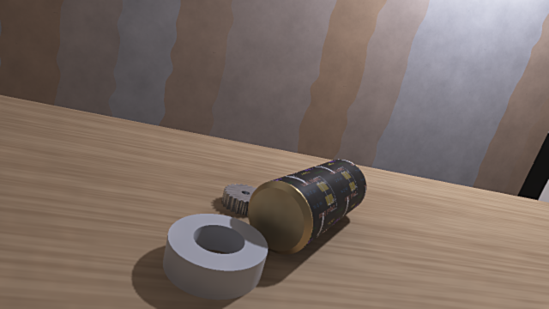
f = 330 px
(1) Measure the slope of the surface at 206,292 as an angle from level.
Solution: 90°
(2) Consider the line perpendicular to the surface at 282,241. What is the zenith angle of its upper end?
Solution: 90°
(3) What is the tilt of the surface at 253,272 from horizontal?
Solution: 90°
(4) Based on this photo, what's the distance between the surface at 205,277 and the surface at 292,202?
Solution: 7.4 cm
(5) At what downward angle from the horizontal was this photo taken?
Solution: 15°
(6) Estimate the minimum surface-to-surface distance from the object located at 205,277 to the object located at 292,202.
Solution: 1.0 cm
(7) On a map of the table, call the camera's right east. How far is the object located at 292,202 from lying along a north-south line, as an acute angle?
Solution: 29°
